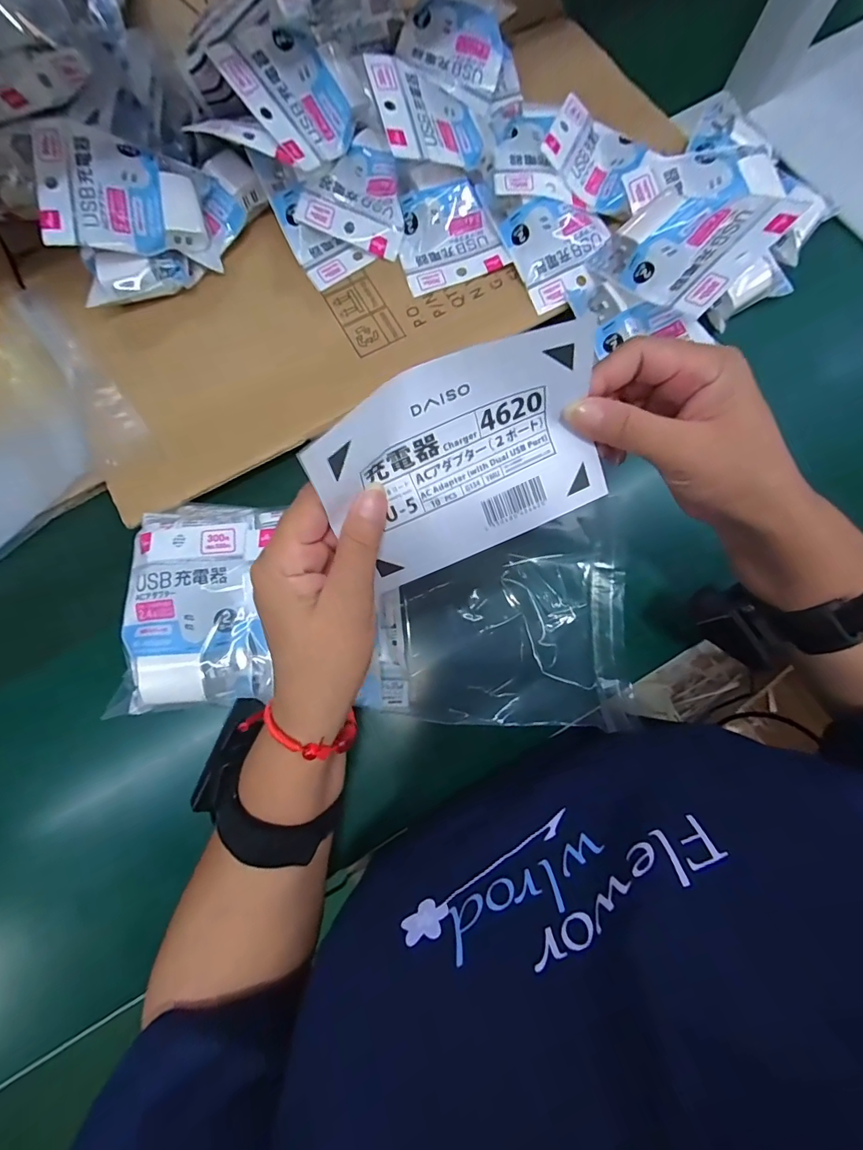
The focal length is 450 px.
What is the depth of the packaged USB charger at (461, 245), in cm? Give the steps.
Edges: (399, 259), (496, 227)
True span ≈ 9.3 cm
Span in the image = √((496 − 399)² + (259 − 227)²) = 102 px
Depth = focal length × true span / span in the image = 450 × 9.3 / 102 = 41.0 cm
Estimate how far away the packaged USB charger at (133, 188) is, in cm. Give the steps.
Edges: (31, 127), (221, 271)
True span ≈ 20.0 cm
Span in the image = √((221 − 31)² + (271 − 127)²) = 238 px
Depth = focal length × true span / span in the image = 450 × 20.0 / 238 = 37.8 cm
